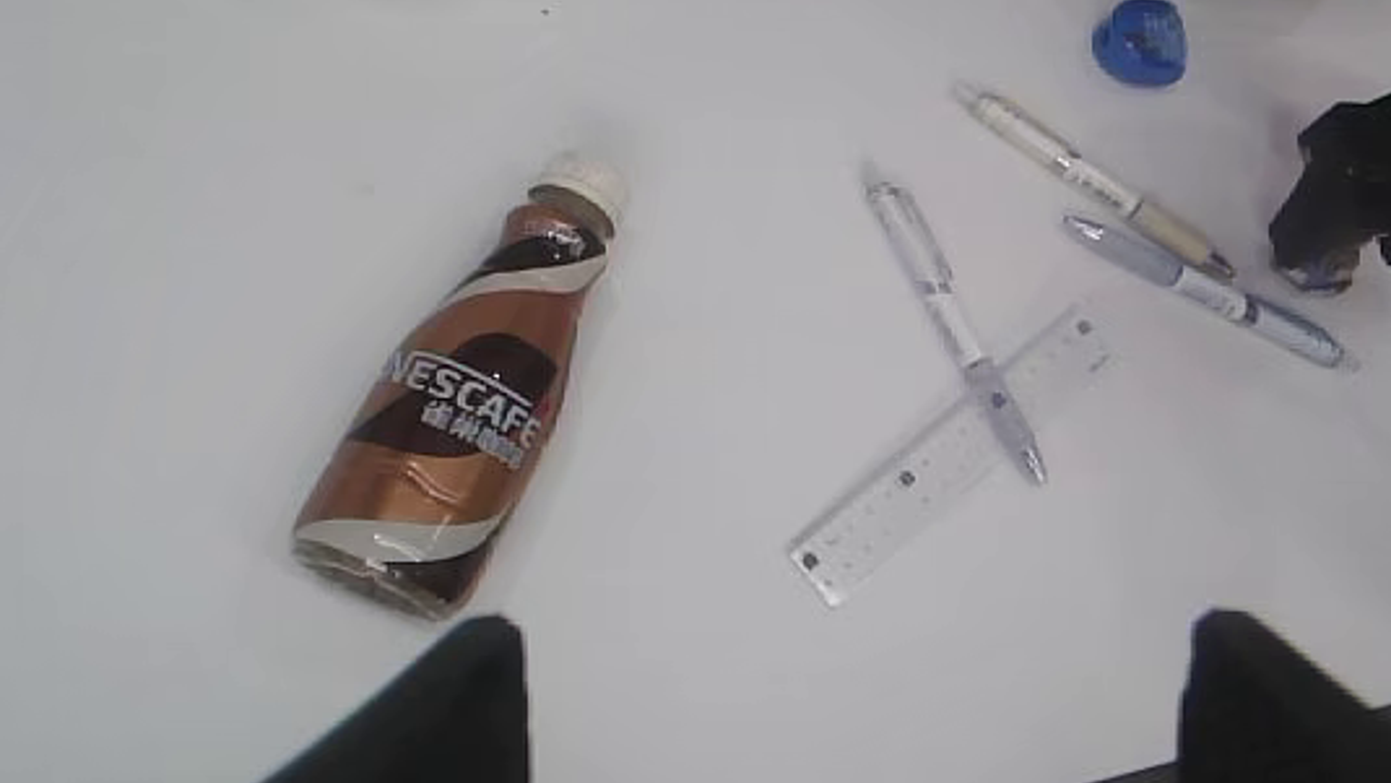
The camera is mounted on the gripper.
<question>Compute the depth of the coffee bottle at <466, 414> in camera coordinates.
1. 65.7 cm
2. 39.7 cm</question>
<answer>2</answer>
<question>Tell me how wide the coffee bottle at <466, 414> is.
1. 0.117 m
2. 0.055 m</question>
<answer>2</answer>
